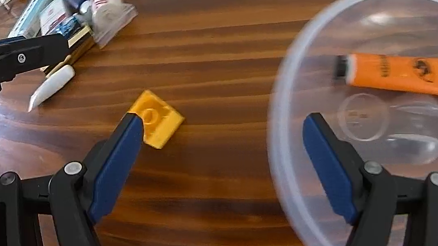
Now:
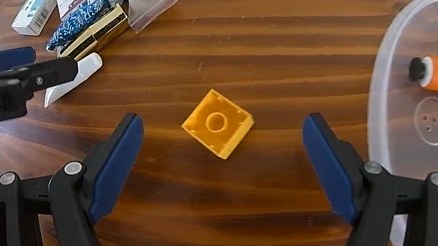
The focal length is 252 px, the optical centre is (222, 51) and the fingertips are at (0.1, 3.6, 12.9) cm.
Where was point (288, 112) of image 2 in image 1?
[214, 110]
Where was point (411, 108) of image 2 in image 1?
[335, 105]
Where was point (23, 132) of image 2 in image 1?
[13, 135]
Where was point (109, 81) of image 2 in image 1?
[80, 88]
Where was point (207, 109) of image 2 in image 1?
[143, 106]
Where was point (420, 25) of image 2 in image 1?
[346, 24]
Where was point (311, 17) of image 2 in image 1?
[244, 26]
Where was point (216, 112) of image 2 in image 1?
[150, 108]
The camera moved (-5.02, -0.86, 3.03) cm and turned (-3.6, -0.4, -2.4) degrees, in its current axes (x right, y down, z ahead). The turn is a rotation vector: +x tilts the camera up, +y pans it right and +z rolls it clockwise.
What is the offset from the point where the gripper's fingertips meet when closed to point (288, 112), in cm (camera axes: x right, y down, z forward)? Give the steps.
Match in image 1: (214, 110)
Lens distortion: small
Corrected for the turn = (214, 110) rotated by (3.6, 0.4, 2.4) degrees = (214, 93)
Disparity in x = 214 − 288 = -74 px
Pixels from centre = 214 − 222 = -8 px
Depth = (focal length × move right − pixels from centre × move ahead) ÷ disparity = (252 × (-5.02) − (-8) × 3.03) ÷ (-74) = (-1265.04 − (-24.24)) ÷ (-74) = -1240.8 ÷ (-74) = 16.8 cm
Right of the camera ≈ 4.6 cm
Down from the camera ≈ 4.3 cm
Offset = (right, down, depth) − fingertips = (4.6, 4.3, 16.8) − (0.1, 3.6, 12.9) = (4.5, 0.7, 3.9) cm
Between the fingers? no
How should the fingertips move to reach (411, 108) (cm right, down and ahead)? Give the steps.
Match in image 1: (335, 105)
Lens distortion: too large to triangulate
Depth ≈ 13.9 cm
Right of the camera ≈ 13.4 cm
Down from the camera ≈ 4.1 cm
Offset = (right, down, depth) − fingertips = (13.4, 4.1, 13.9) − (0.1, 3.6, 12.9) = (13.3, 0.5, 1.0) cm
Between the fingers? no
